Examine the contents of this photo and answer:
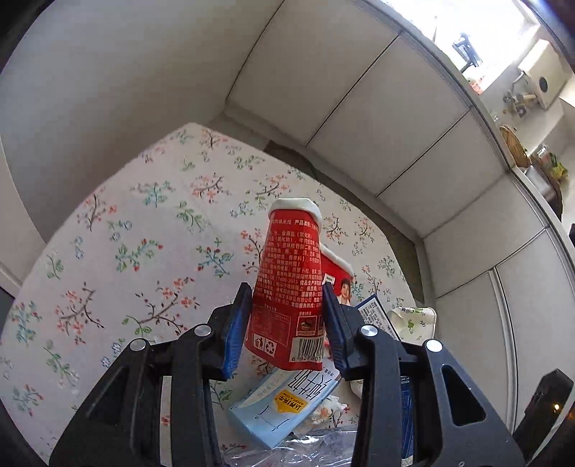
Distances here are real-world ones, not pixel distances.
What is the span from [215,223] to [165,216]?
0.195 feet

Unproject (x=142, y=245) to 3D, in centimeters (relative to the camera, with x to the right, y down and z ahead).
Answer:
(-14.7, 1.1, 19.1)

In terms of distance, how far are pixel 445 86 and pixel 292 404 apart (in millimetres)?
985

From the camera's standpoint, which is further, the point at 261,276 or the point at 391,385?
the point at 261,276

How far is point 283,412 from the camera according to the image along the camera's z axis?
138 mm

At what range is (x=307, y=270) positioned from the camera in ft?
0.360

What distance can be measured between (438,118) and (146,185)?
94.7cm

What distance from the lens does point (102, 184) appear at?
19.3 centimetres

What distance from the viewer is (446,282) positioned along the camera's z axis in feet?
2.649

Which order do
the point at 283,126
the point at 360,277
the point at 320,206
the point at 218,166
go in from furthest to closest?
the point at 283,126 → the point at 320,206 → the point at 360,277 → the point at 218,166

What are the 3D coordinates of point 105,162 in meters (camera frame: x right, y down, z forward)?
(-0.379, -0.151, 0.326)

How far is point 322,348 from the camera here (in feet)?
0.331

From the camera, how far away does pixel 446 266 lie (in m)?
0.844

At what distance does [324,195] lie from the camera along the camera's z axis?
1.266ft

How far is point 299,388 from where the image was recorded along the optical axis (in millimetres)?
158

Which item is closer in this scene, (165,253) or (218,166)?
(165,253)

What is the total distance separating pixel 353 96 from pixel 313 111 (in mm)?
165
